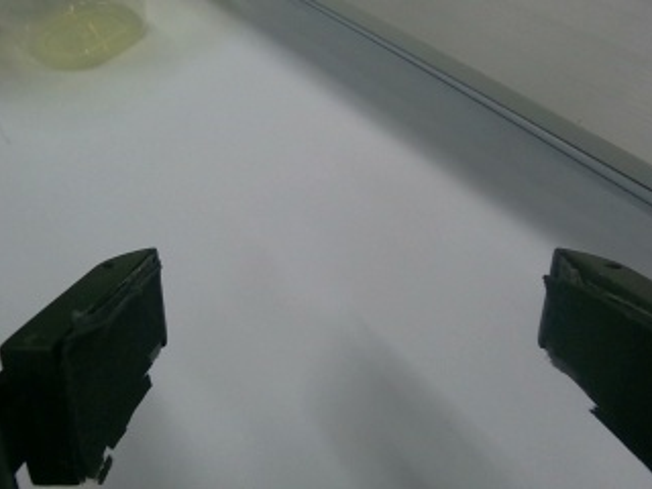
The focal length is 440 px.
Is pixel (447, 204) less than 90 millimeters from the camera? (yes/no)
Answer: no
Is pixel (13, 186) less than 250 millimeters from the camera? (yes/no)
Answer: yes
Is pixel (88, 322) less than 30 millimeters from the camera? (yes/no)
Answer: no
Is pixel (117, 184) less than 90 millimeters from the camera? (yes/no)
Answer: no
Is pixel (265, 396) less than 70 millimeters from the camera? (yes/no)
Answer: no
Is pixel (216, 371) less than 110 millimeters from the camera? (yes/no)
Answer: no
